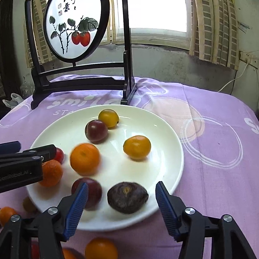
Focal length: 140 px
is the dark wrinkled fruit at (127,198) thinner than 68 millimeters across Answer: yes
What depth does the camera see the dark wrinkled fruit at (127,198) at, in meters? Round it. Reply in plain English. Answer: In this image, the depth of the dark wrinkled fruit at (127,198) is roughly 0.14 meters.
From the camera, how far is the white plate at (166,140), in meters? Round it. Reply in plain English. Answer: The distance from the camera to the white plate at (166,140) is 0.22 meters.
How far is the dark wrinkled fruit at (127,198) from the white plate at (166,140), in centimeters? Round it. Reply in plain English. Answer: The estimated distance from the white plate at (166,140) to the dark wrinkled fruit at (127,198) is 13 centimeters.
